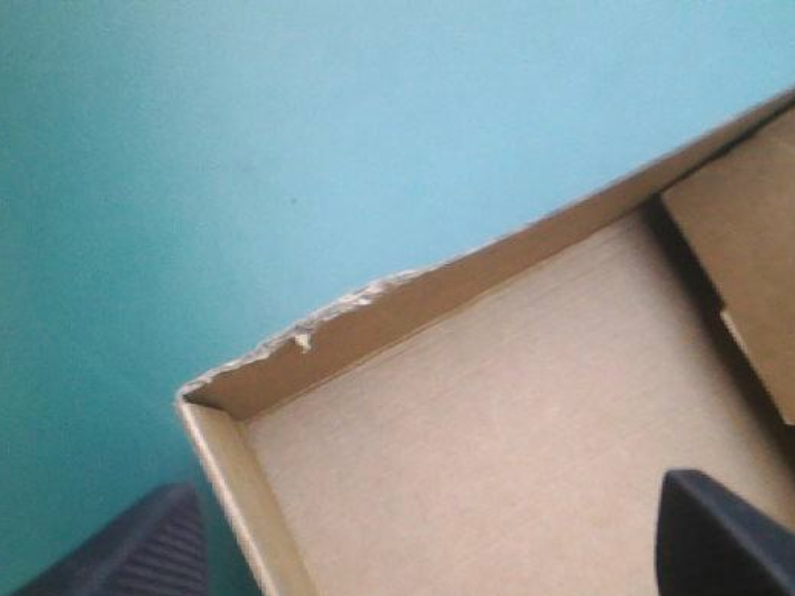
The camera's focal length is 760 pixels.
How far ahead of the fingertips is the box at 437,460, measured along the gripper's pointing direction? 16.3 cm
What side-to-side motion aligns the claw with the box at 437,460? 0.5 cm to the right
